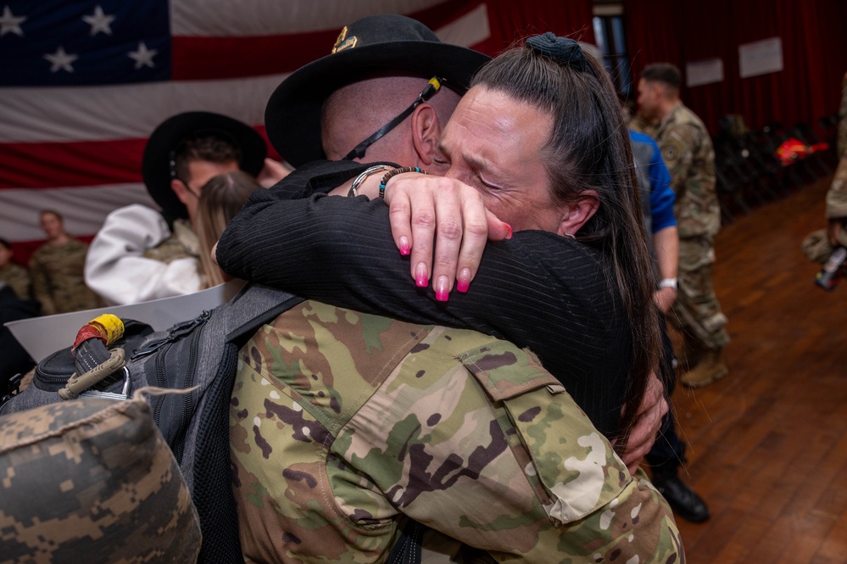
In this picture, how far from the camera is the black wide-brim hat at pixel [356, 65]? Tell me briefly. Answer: The black wide-brim hat at pixel [356, 65] sits 1367 mm from the camera.
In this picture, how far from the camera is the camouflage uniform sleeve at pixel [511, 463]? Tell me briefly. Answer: The camouflage uniform sleeve at pixel [511, 463] sits 977 mm from the camera.
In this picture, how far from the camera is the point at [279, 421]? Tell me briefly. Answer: The point at [279, 421] sits 1043 mm from the camera.
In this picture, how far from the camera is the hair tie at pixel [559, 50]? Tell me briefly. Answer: The hair tie at pixel [559, 50] sits 1199 mm from the camera.
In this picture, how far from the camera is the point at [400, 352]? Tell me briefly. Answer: The point at [400, 352] sits 1012 mm from the camera.
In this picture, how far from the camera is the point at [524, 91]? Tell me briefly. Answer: The point at [524, 91] sits 1178 mm from the camera.
